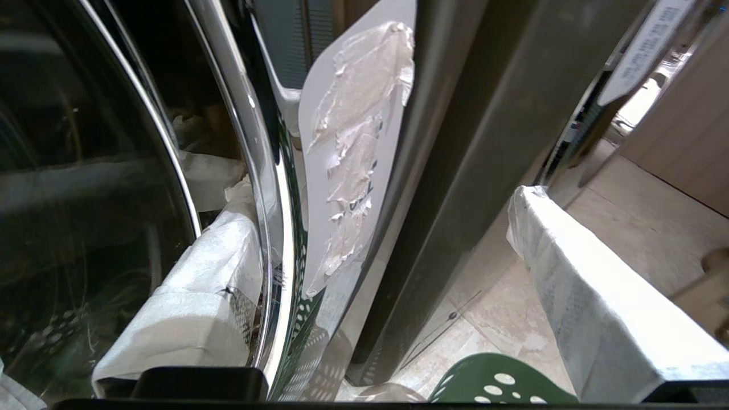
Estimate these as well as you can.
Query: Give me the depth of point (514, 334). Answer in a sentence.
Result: The camera sees point (514, 334) at a depth of 77.7 cm.
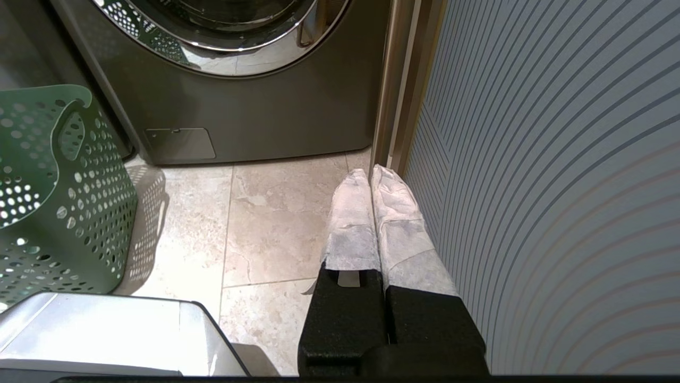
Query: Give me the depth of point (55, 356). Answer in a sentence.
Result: The camera sees point (55, 356) at a depth of 43.2 cm.
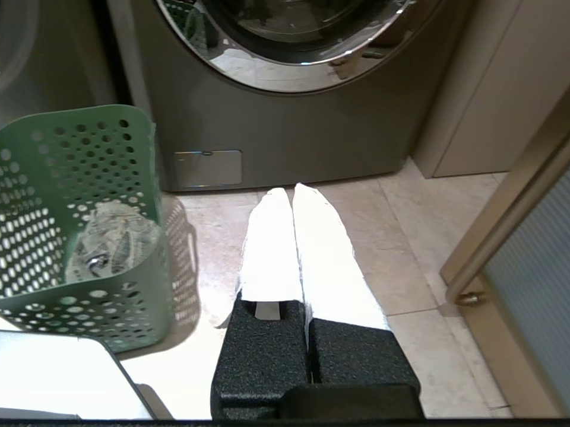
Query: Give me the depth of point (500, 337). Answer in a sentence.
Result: The camera sees point (500, 337) at a depth of 72.0 cm.
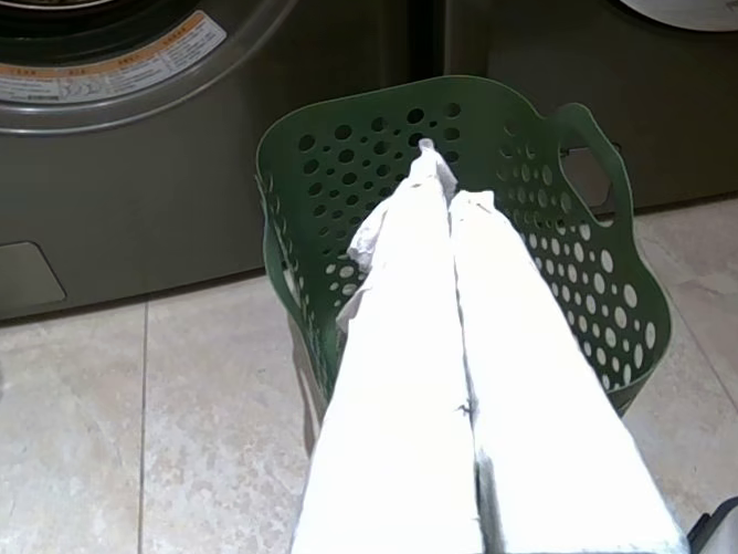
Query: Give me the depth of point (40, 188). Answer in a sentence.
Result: The camera sees point (40, 188) at a depth of 78.2 cm.
